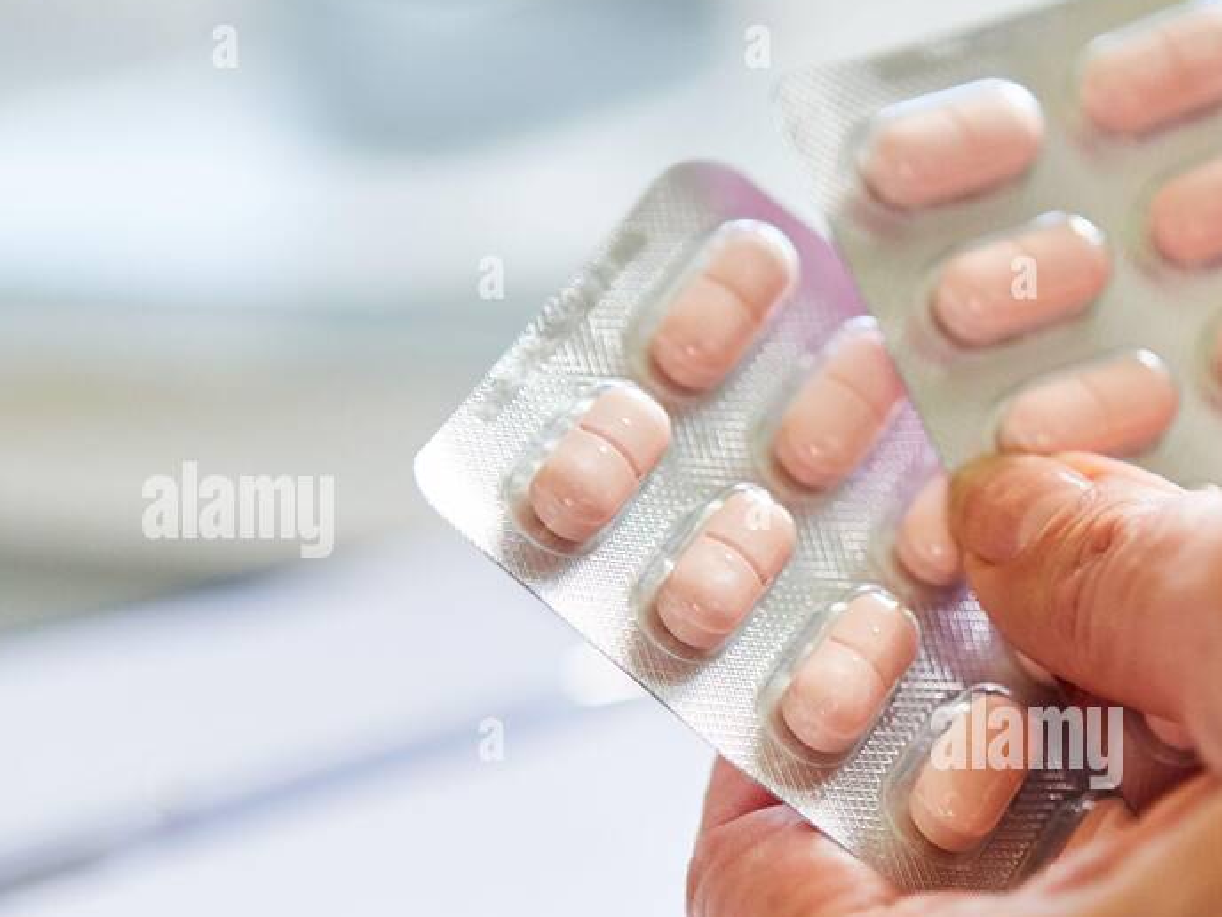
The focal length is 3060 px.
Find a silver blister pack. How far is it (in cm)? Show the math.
Location: (695, 489)
Endpoints: (571, 288), (993, 884)
Size in the image = √((993 - 571)² + (884 - 288)²) = 730 px
Physical size ≈ 6.8 cm
Distance = focal length × physical size / size in the image = 3060 × 6.8 / 730 = 28.5 cm
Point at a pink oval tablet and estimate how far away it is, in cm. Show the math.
Location: (951, 144)
Endpoints: (862, 175), (1041, 114)
Size in the image = √((1041 - 862)² + (175 - 114)²) = 189 px
Physical size ≈ 1.8 cm
Distance = focal length × physical size / size in the image = 3060 × 1.8 / 189 = 29.1 cm
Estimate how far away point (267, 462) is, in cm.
37.1
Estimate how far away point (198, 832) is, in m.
0.313
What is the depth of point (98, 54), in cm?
35.9
